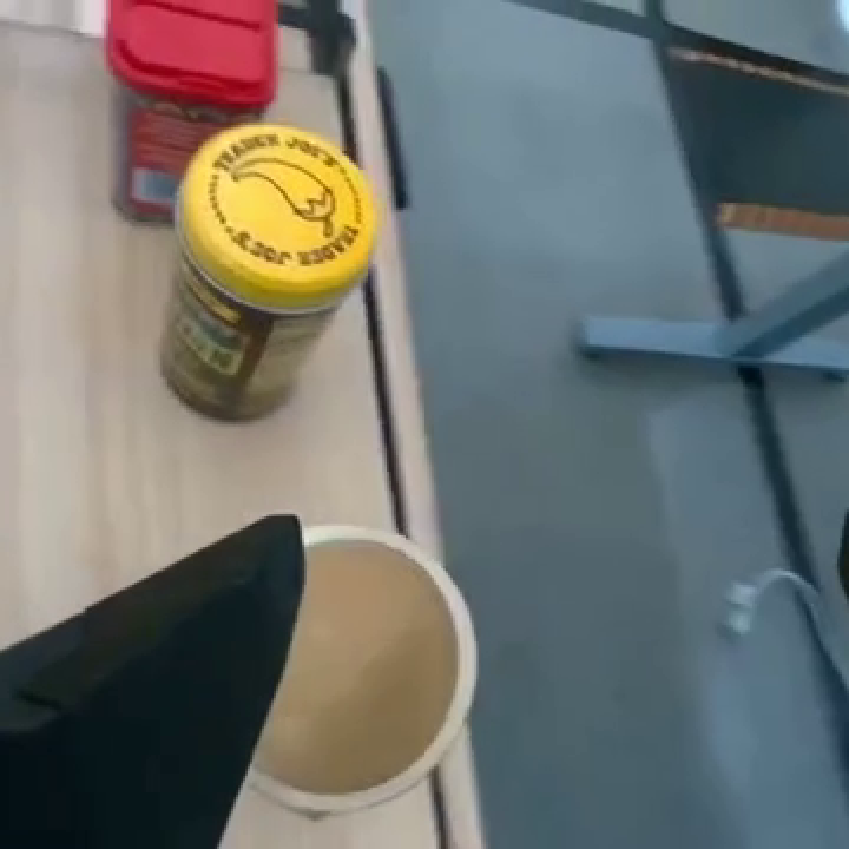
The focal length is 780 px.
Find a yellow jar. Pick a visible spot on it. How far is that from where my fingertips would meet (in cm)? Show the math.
Where the fingertips would meet: at (573, 553), depth ≈ 10.9 cm
Yellow jar: at (272, 203), depth ≈ 18.9 cm
Ahead = object depth − fingertip depth = 18.9 − 10.9 = 8.0 cm
Right of the fingertips ≈ -6.6 cm
Down from the fingertips ≈ -7.2 cm
Total distance = √(ahead² + right² + down²) = √(8.0² + (-6.6)² + (-7.2)²) = 12.6 cm
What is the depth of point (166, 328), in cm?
24.5
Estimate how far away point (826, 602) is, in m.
1.459
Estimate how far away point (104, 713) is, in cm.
6.4
